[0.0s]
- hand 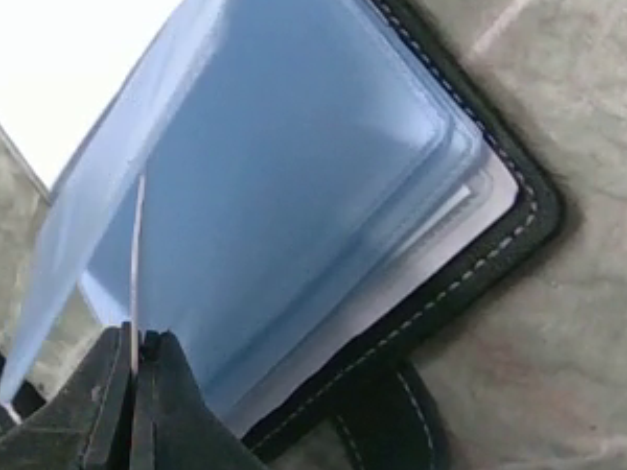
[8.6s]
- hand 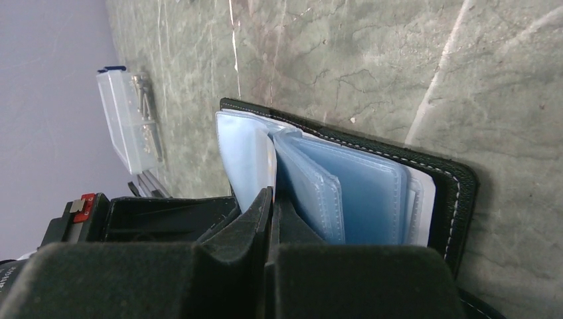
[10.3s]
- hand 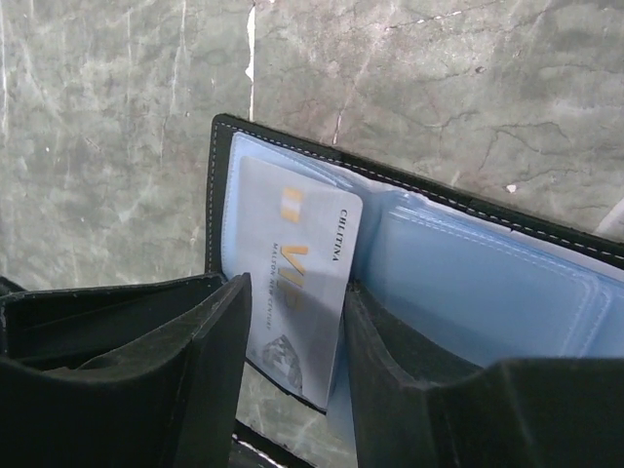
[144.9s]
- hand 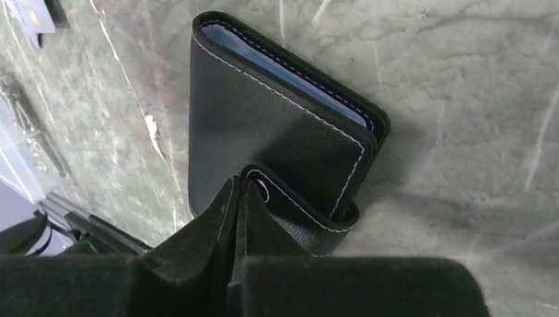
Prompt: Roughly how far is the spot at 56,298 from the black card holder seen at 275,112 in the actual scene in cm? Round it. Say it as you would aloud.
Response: Ten centimetres.

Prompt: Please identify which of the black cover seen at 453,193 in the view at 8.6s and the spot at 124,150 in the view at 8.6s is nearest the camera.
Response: The black cover seen at 453,193 in the view at 8.6s.

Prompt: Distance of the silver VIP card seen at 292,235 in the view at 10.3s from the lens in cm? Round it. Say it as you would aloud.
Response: Fifteen centimetres.

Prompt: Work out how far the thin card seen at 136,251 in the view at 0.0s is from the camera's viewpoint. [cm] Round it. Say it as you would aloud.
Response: Nineteen centimetres.

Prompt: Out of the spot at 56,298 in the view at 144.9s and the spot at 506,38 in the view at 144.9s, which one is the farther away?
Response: The spot at 506,38 in the view at 144.9s.

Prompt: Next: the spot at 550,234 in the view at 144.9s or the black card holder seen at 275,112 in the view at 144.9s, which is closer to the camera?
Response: The spot at 550,234 in the view at 144.9s.

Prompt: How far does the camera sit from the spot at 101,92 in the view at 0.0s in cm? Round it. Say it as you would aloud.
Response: Twenty centimetres.

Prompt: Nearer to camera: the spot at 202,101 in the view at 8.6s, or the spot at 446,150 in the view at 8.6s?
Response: The spot at 446,150 in the view at 8.6s.

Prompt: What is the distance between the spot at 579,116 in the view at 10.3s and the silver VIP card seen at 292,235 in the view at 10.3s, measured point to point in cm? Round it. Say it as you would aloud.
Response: Nine centimetres.

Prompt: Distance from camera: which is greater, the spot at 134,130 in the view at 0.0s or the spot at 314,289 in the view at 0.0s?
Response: The spot at 134,130 in the view at 0.0s.

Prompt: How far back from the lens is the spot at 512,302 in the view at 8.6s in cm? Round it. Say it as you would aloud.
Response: Eight centimetres.

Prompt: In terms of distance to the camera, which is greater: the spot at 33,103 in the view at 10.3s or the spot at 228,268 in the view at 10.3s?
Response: The spot at 33,103 in the view at 10.3s.

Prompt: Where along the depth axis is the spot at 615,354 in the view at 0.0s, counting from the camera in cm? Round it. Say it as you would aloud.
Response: Fourteen centimetres.

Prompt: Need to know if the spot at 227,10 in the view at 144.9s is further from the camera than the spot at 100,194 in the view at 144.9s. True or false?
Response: False.

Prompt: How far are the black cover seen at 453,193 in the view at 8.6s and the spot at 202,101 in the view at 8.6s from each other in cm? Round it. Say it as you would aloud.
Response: Twenty centimetres.

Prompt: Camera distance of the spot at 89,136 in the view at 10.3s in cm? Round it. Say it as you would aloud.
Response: Twenty-one centimetres.

